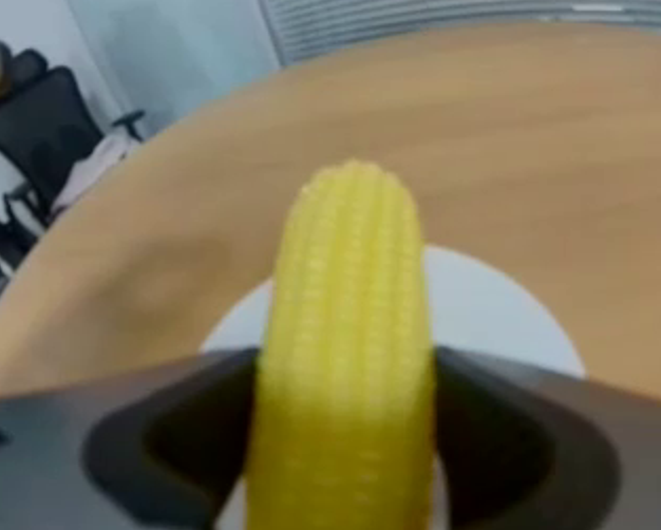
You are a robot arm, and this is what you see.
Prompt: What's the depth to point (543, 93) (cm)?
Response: approx. 23.8 centimetres

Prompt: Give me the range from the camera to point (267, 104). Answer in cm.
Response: approx. 42.2 centimetres

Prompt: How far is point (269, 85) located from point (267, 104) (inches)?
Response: approx. 4.6 inches

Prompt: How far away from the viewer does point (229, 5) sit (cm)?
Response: approx. 71.0 centimetres

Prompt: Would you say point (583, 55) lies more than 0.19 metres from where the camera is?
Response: yes

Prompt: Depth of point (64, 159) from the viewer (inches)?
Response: approx. 46.2 inches

